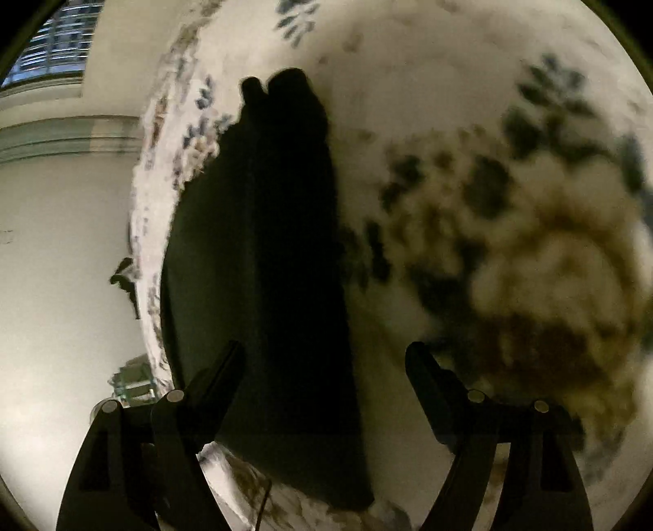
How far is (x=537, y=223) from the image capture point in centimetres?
7.9

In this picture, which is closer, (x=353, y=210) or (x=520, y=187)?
(x=520, y=187)

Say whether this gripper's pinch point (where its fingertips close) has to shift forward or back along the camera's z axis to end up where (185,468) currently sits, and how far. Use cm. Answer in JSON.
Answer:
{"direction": "back", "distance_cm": 8.6}

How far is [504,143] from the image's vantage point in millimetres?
81

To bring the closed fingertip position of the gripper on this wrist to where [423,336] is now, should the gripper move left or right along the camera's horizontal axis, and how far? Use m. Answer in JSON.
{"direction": "right", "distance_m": 0.052}

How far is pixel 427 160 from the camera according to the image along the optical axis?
11.0cm

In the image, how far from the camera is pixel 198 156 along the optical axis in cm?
27.9

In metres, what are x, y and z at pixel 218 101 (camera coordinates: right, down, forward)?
(-0.130, -0.221, 0.239)

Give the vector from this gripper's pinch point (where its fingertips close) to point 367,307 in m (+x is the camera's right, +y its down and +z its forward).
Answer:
(0.025, -0.020, 0.016)

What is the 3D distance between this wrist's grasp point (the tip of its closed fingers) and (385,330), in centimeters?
3.7

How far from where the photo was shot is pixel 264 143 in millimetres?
153

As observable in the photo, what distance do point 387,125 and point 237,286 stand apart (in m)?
0.138

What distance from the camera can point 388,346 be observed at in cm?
13.9

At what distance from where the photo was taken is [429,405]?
0.079m

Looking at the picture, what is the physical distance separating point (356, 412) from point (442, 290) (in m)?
0.103

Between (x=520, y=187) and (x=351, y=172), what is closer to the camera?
(x=520, y=187)

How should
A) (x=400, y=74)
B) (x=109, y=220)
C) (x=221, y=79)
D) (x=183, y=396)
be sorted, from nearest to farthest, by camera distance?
(x=183, y=396), (x=400, y=74), (x=221, y=79), (x=109, y=220)

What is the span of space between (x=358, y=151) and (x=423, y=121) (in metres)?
0.043

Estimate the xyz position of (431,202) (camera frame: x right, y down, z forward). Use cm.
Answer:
(5.3, -3.7, 11.3)

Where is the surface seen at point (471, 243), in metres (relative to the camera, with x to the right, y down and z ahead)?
(0.069, -0.017, 0.102)

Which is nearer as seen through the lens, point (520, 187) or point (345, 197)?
point (520, 187)

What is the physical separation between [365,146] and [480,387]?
14.7 centimetres

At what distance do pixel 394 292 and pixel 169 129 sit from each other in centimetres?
53.6

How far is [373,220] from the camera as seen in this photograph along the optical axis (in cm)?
13.6

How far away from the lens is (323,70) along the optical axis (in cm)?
13.9

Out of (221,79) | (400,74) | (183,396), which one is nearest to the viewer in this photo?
(183,396)

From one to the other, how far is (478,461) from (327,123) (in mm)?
186
